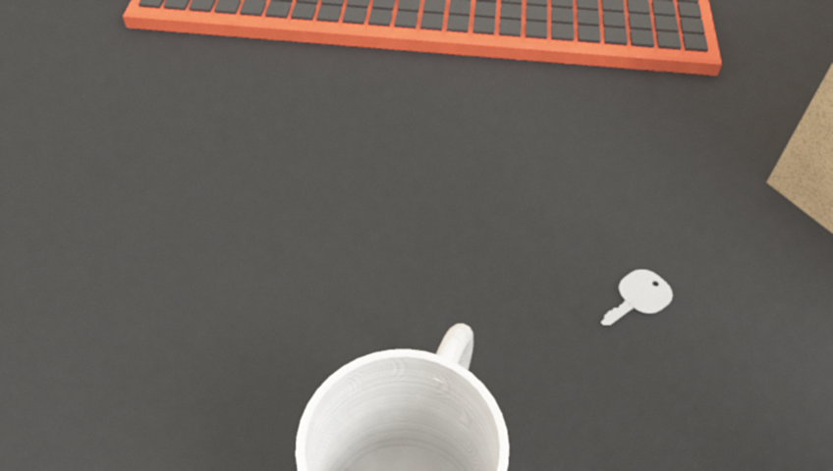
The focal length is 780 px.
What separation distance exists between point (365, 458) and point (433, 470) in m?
0.033

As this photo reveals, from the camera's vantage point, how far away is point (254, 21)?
0.571 m

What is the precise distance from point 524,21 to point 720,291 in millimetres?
249

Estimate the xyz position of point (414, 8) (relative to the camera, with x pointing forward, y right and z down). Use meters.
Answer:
(0.579, -0.002, -0.168)

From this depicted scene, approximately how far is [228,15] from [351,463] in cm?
35.3

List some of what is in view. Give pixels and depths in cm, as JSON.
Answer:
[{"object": "mug", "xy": [405, 414], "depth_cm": 35.5}]

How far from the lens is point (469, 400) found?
1.044 feet

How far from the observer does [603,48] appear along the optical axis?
1.834 feet

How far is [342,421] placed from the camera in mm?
336

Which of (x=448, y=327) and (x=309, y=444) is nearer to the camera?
(x=309, y=444)

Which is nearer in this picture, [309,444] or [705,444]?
[309,444]

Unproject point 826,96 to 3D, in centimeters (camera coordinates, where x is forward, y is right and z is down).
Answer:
(43.7, 22.9, -7.8)

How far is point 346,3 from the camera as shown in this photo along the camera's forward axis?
0.586 meters

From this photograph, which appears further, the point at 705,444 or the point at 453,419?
the point at 705,444

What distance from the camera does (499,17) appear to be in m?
0.579

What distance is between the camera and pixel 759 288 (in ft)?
1.475

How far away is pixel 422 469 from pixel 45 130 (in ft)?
1.112

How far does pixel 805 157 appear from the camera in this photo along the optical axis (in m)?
0.467
